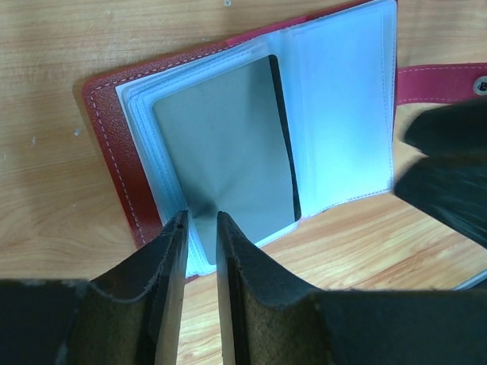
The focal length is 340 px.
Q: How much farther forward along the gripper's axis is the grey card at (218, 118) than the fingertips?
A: 26 mm
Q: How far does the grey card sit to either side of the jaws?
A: right: 8 mm
